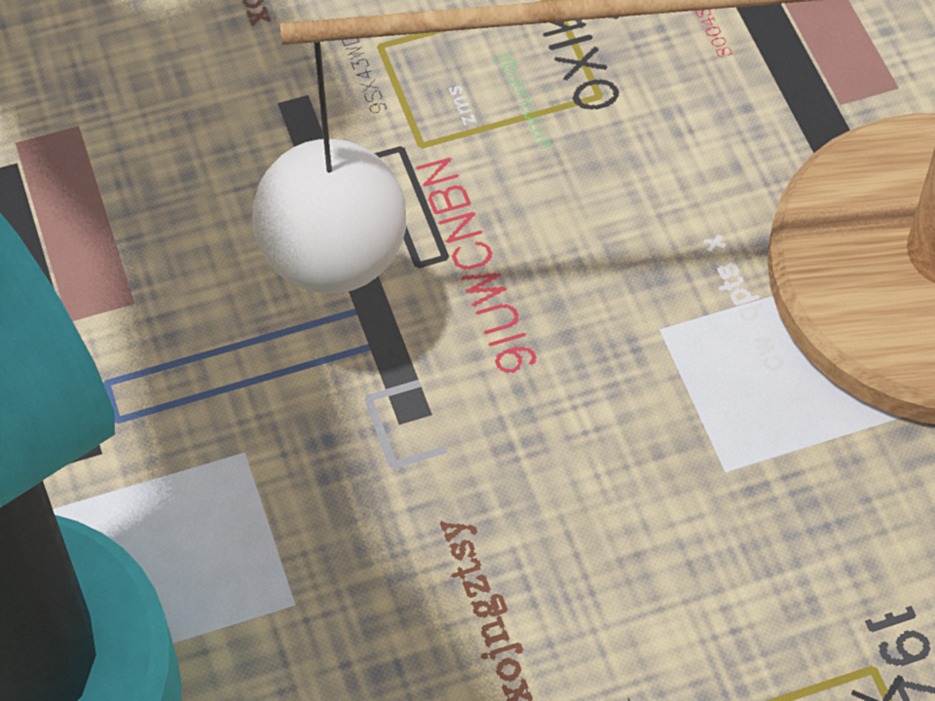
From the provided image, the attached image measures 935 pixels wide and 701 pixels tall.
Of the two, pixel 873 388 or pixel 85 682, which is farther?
pixel 873 388

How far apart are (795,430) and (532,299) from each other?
83 millimetres

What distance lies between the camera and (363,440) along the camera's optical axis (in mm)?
595

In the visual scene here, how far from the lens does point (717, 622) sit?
56.6 centimetres

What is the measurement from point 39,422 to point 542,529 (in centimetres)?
20.3

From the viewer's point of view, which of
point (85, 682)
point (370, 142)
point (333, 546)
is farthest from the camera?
point (370, 142)

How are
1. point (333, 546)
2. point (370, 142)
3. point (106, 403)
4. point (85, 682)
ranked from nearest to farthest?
1. point (106, 403)
2. point (85, 682)
3. point (333, 546)
4. point (370, 142)

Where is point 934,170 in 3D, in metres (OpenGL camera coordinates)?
(0.123, 0.047, -0.575)

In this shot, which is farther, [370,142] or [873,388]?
[370,142]

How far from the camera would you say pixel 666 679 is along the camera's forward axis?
55.8cm

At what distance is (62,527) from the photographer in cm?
54.2

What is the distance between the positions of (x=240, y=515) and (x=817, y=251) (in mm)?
176

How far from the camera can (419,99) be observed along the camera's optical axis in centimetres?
65.7

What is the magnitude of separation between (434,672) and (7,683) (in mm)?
119

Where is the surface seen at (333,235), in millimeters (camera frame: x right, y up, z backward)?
(-33, 29, -547)

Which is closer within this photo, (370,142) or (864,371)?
(864,371)

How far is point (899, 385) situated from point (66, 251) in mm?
238

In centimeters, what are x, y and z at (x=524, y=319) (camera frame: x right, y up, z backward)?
(1.6, 0.9, -61.5)

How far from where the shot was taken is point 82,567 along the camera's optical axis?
0.536 metres

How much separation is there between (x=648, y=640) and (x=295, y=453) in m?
0.108

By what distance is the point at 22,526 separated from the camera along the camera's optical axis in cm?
44.8

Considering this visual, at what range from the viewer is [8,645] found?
47.2 cm

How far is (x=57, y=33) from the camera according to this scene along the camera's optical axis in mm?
671
